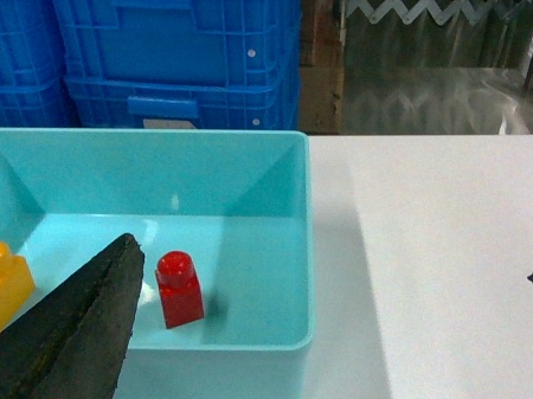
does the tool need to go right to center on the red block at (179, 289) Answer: No
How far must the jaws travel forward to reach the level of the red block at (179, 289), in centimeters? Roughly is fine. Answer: 18
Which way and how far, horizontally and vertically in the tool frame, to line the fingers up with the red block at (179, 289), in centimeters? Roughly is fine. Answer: 10 to the left and 21 down
